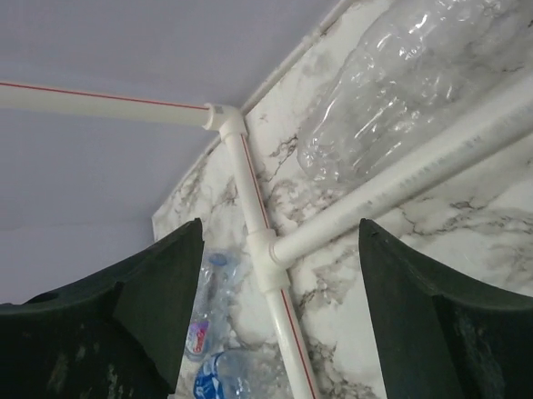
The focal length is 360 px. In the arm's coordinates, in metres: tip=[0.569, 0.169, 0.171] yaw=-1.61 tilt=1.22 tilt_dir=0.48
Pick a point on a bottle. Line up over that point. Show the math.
Bottle: pixel (443, 42)
Spot straight below the gripper: (465, 221)
Gap right in the image ≈ -0.006 m
Gap up in the image ≈ 0.126 m
Image right, in the arm's axes = (cos(yaw), sin(yaw)) = (cos(-1.61), sin(-1.61)) = (-0.039, -0.999)
Image up, in the arm's axes = (-sin(yaw), cos(yaw)) = (0.999, -0.039)
Move = gap right × image right + gap up × image up = -0.006 × (-0.039, -0.999) + 0.126 × (0.999, -0.039) = (0.126, 0.001) m
New position = tip + move = (0.569, 0.169) + (0.126, 0.001) = (0.695, 0.170) m
Length of the move = √(0.126² + 0.001²) = 0.126 m
Lined up before the move (within 0.02 m)? 0.126 ≥ 0.02, so no
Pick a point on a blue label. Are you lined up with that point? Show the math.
Blue label: pixel (206, 384)
Spot straight below the gripper: (465, 221)
Gap right in the image ≈ -0.333 m
Gap up in the image ≈ -0.215 m
Image right, in the arm's axes = (cos(yaw), sin(yaw)) = (cos(-1.61), sin(-1.61)) = (-0.039, -0.999)
Image up, in the arm's axes = (-sin(yaw), cos(yaw)) = (0.999, -0.039)
Move = gap right × image right + gap up × image up = -0.333 × (-0.039, -0.999) + (-0.215) × (0.999, -0.039) = (-0.202, 0.341) m
New position = tip + move = (0.569, 0.169) + (-0.202, 0.341) = (0.367, 0.510) m
Length of the move = √((-0.202)² + 0.341²) = 0.396 m
Lined up (within 0.02 m)? 0.396 ≥ 0.02, so no
